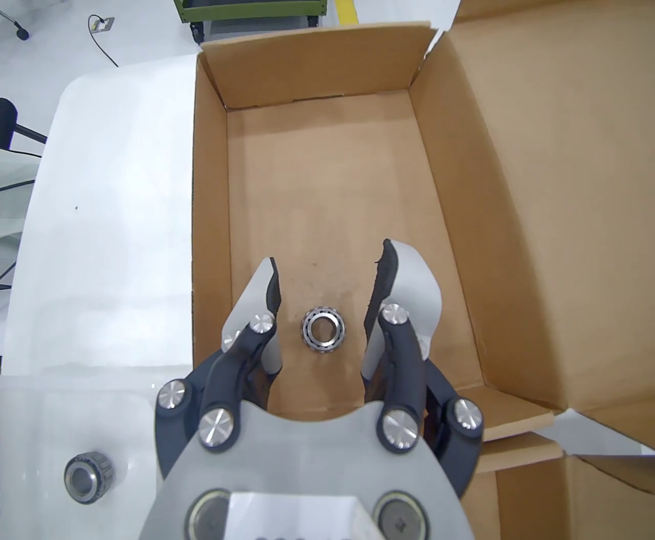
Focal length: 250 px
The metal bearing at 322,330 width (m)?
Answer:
That'd be about 0.03 m.
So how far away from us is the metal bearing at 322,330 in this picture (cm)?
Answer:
About 20 cm from the camera.
